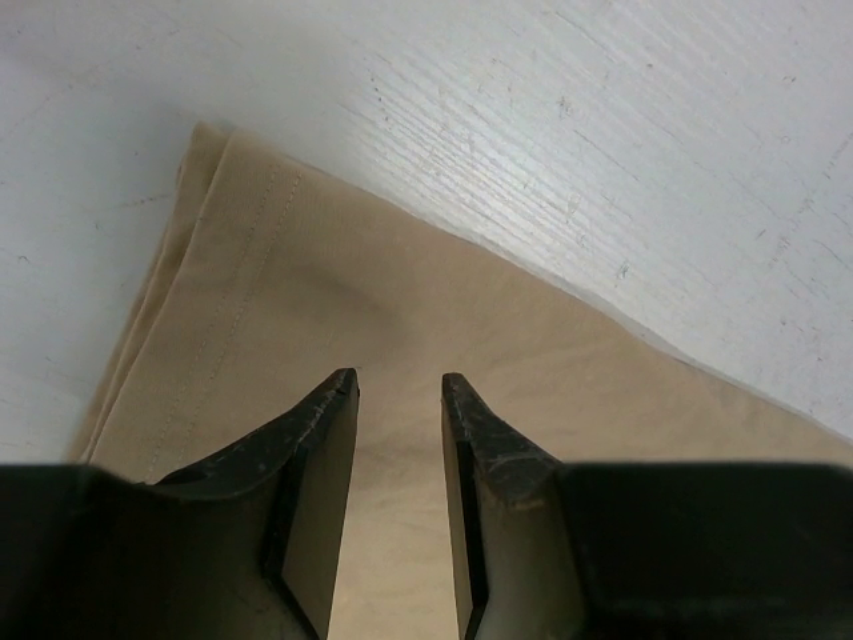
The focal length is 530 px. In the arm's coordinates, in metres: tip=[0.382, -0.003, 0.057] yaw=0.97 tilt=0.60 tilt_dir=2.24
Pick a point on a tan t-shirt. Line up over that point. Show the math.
Tan t-shirt: pixel (401, 308)
Where the gripper would land: (381, 338)
Error right in the picture ≈ 0.008 m
Error up in the picture ≈ 0.010 m
Picture right, in the arm's axes = (cos(yaw), sin(yaw)) = (cos(0.97), sin(0.97)) = (0.565, 0.825)
Picture up, in the arm's axes = (-sin(yaw), cos(yaw)) = (-0.825, 0.565)
Move = error right · picture right + error up · picture up = 0.008 · (0.565, 0.825) + 0.010 · (-0.825, 0.565) = (-0.004, 0.012) m
New position = tip + move = (0.382, -0.003) + (-0.004, 0.012) = (0.378, 0.009) m
Length of the move = √((-0.004)² + 0.012²) = 0.013 m
Lined up before moving (within 0.02 m)? 0.013 < 0.02, so yes
